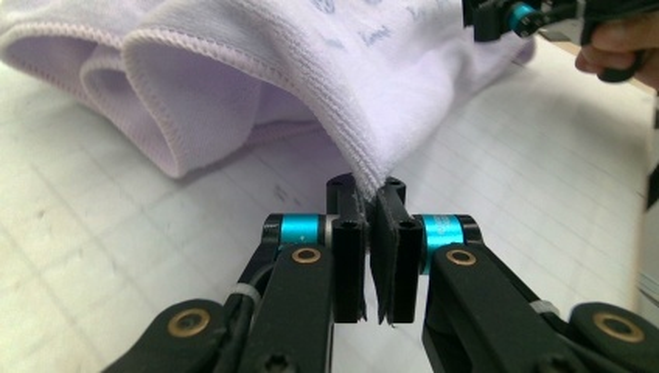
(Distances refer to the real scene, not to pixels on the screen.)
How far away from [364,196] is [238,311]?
0.164 ft

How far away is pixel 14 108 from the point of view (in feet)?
0.53

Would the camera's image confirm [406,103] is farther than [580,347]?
Yes

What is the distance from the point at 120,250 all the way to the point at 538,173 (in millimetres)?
239

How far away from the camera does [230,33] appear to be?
0.296 ft

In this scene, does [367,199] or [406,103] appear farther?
[406,103]

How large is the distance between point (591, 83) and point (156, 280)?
41.2 centimetres

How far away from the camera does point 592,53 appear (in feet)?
0.82

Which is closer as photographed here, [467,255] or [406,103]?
[467,255]

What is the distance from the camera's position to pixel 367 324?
13.4cm

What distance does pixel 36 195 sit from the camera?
0.14 meters

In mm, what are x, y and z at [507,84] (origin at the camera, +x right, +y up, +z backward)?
(154, 88, -290)

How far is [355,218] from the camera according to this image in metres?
0.08

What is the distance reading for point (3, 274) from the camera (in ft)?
0.38

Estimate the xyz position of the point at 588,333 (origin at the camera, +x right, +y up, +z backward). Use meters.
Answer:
(0.041, -0.023, -0.053)

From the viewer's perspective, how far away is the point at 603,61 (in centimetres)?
25.0

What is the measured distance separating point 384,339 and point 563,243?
12.4 centimetres

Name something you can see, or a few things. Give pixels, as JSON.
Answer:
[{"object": "cloth", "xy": [366, 86]}]
